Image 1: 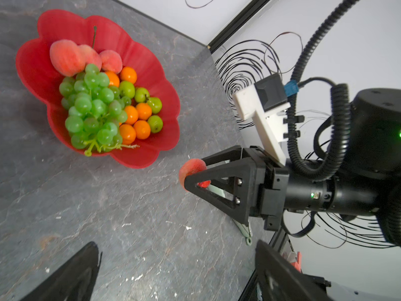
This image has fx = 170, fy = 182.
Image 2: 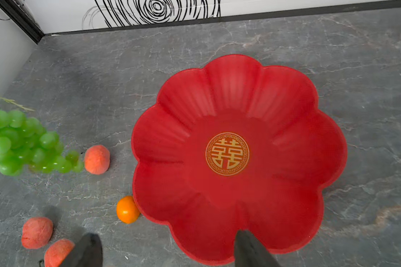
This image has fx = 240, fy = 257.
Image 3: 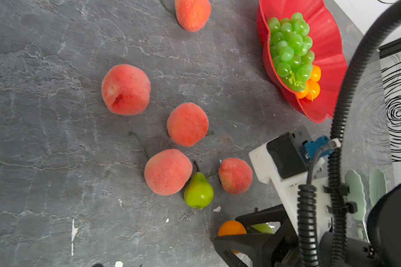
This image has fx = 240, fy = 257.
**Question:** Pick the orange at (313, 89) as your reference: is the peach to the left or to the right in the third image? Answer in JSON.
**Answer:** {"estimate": "left"}

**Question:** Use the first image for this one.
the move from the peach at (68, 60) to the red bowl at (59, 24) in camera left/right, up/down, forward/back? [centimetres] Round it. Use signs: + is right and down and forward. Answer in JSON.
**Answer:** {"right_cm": -2, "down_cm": -6, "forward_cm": 2}

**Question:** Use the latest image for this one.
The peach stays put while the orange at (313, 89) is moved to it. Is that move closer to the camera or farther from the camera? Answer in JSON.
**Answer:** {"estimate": "closer"}

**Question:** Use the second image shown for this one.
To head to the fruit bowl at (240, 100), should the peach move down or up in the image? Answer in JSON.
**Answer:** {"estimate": "up"}

